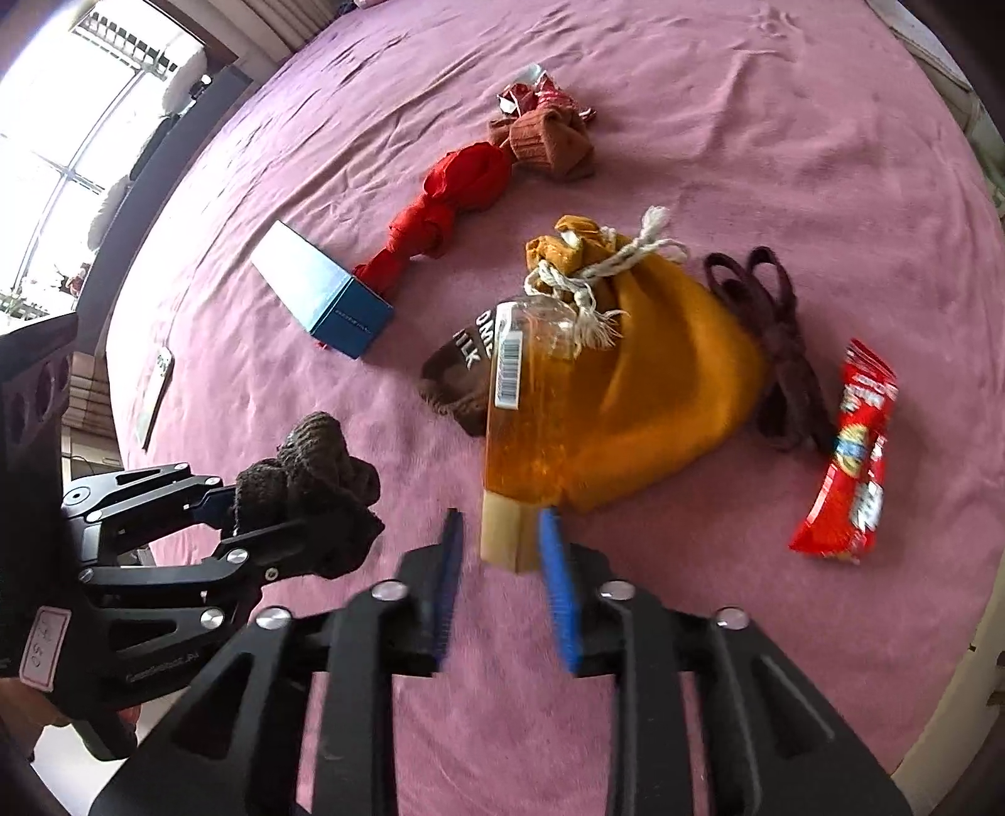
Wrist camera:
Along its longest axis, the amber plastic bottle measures 12.3 centimetres.
